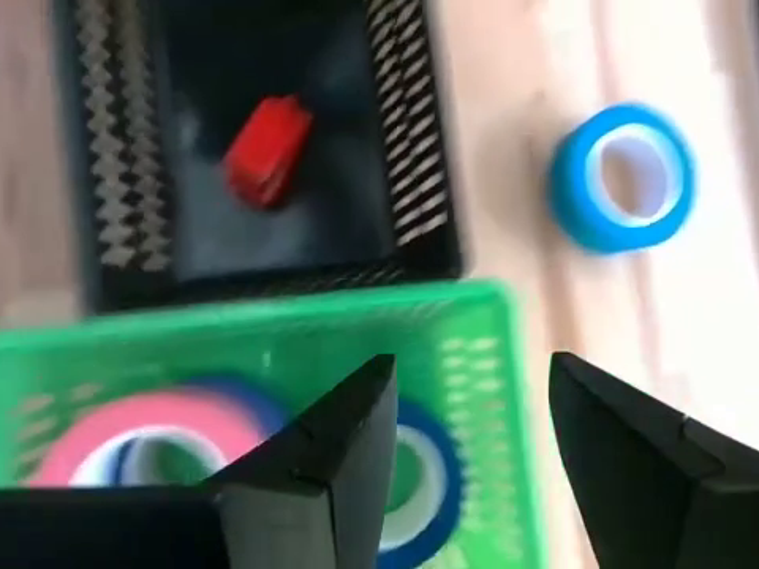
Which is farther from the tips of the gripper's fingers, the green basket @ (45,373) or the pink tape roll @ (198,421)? the green basket
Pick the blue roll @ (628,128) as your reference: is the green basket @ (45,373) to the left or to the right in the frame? left
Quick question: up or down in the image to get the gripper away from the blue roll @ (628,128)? down
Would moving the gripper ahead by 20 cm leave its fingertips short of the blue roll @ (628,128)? no
